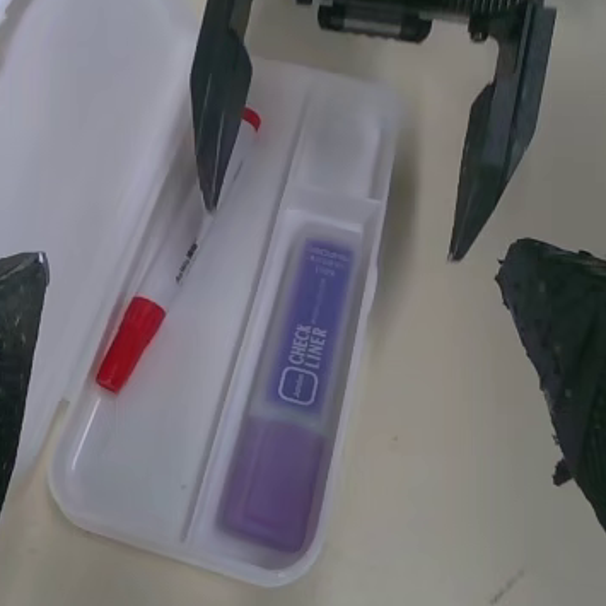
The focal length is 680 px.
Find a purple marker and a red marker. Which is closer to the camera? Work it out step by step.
Purple marker: pixel (267, 507), depth ≈ 20.0 cm
Red marker: pixel (145, 313), depth ≈ 23.1 cm
Depths: 20.0 < 23.1
Closer to the camera: purple marker
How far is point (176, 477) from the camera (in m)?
0.21
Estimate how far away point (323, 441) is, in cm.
21.0
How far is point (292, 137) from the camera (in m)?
0.28
